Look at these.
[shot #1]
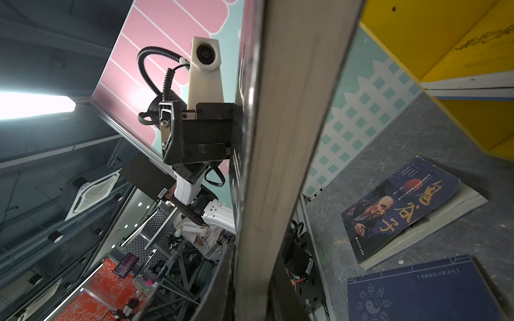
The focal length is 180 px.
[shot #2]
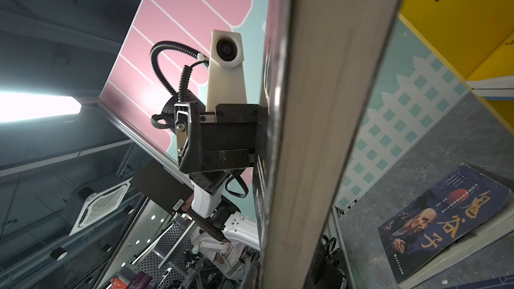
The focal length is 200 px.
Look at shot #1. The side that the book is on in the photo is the right.
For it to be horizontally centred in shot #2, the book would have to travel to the left.
